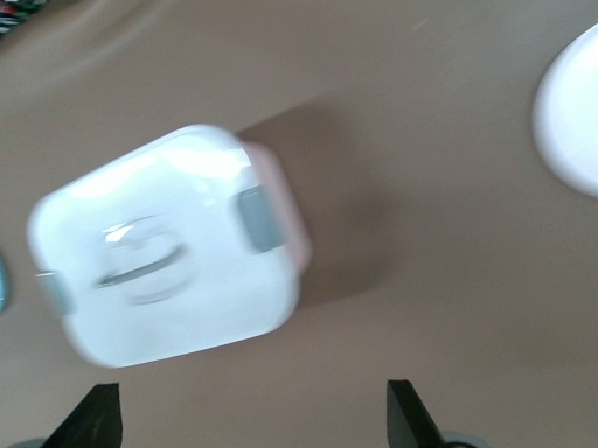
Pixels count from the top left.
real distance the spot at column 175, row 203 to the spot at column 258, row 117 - 179 mm
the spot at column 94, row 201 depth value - 527 mm
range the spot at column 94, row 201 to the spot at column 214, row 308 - 193 mm
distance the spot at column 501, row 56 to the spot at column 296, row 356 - 466 mm
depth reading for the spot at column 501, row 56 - 488 mm
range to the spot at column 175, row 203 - 488 mm
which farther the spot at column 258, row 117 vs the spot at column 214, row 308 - the spot at column 258, row 117
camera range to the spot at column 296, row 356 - 659 mm
